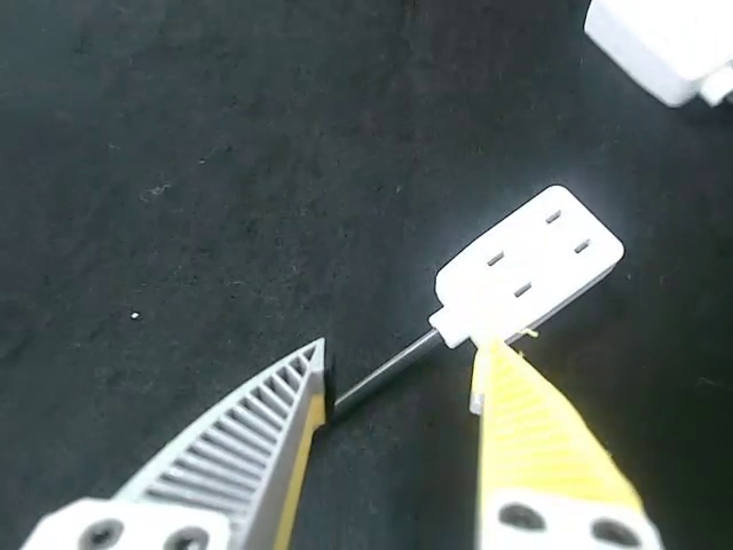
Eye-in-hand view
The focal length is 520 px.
point (430, 46) depth estimate: 8.1 inches.
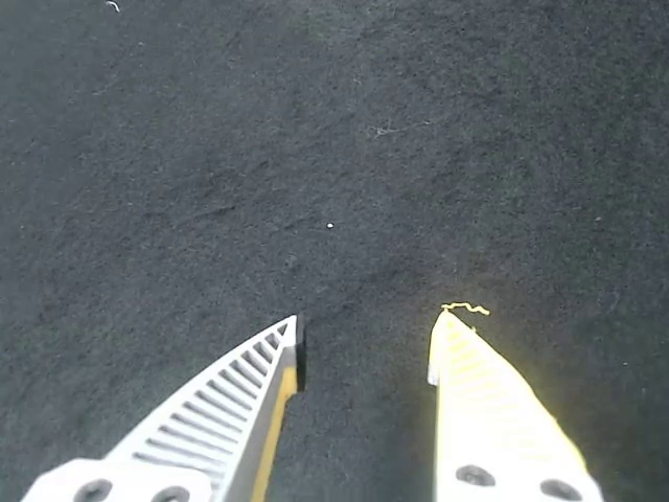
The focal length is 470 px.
point (91, 140) depth estimate: 8.8 inches.
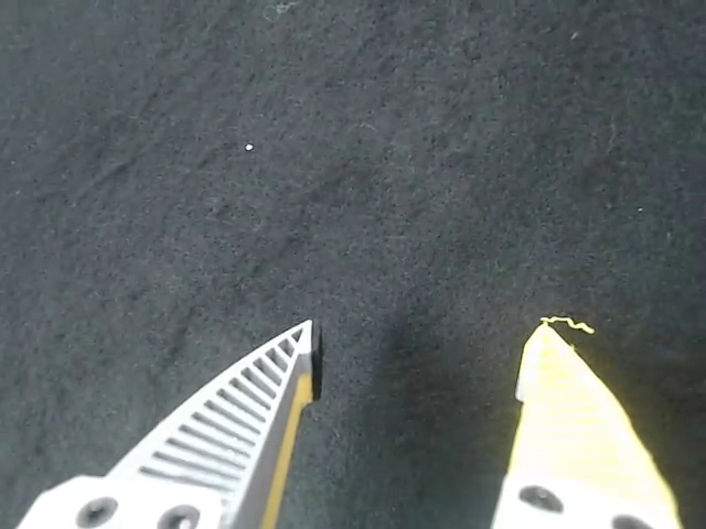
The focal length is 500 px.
point (199, 456) depth estimate: 3.3 inches.
